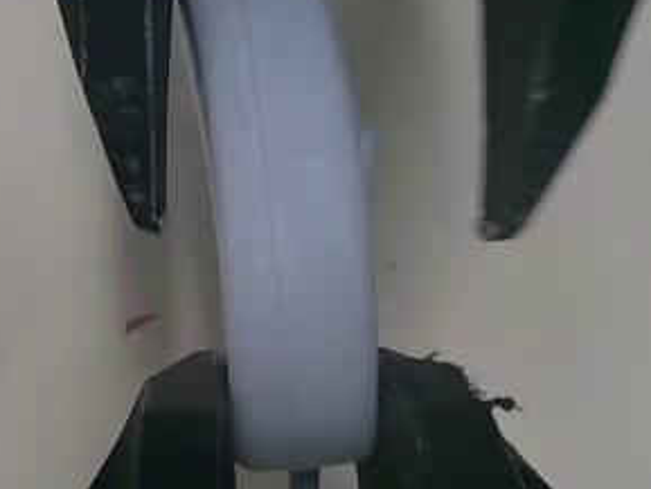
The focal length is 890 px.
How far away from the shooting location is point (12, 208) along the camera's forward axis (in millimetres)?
180

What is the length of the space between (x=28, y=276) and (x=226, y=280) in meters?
0.107

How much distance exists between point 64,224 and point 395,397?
118 mm

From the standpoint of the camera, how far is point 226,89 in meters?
0.082

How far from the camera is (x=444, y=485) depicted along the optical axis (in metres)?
0.069

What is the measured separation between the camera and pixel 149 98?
3.16 inches

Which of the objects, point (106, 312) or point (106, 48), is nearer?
point (106, 48)

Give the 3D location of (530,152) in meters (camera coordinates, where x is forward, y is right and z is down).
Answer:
(0.087, 0.019, -0.009)

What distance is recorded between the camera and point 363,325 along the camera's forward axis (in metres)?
0.079

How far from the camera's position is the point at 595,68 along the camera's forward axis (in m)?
0.086

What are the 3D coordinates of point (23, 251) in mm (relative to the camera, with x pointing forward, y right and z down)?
(176, -61, 1)

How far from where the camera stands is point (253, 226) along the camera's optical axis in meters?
0.079

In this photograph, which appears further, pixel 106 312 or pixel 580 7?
pixel 106 312

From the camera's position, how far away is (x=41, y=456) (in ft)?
0.515

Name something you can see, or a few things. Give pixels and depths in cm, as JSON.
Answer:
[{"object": "switch", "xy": [280, 260], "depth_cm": 7.8}]
